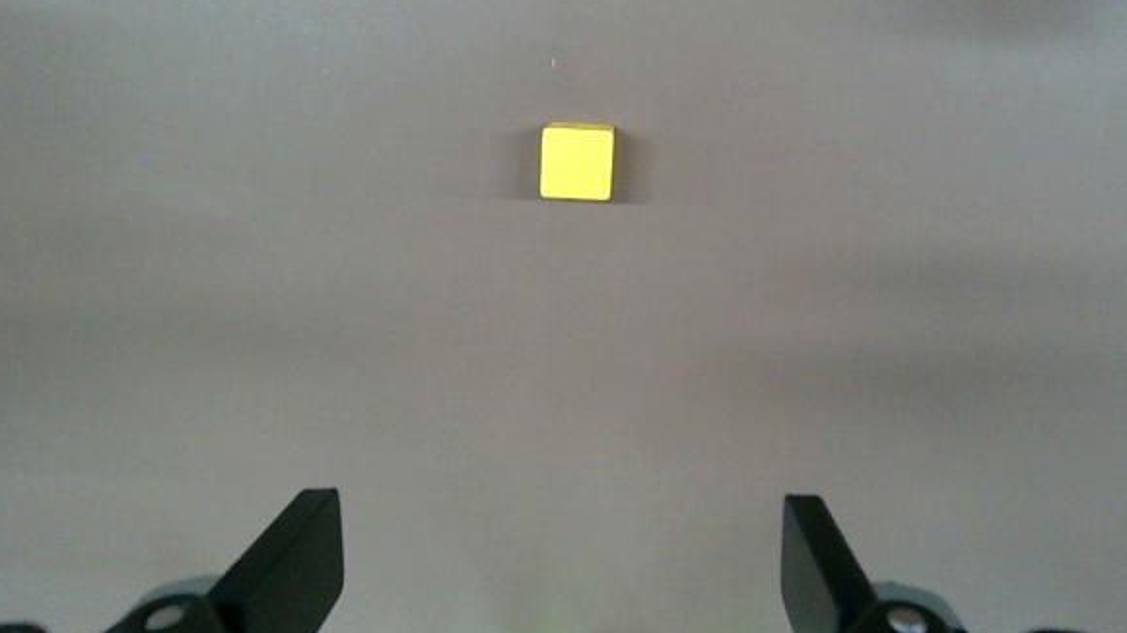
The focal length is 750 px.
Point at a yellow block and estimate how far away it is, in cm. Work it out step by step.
Location: (578, 150)
Edge pixels: (574, 198), (579, 124)
Size in pixels = √((579 − 574)² + (198 − 124)²) = 74 px
Actual size ≈ 5.2 cm
Distance = focal length × actual size ÷ size in pixels = 750 × 5.2 ÷ 74 = 52.7 cm
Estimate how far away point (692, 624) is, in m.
0.67
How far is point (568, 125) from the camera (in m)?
0.57
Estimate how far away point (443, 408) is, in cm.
63.0
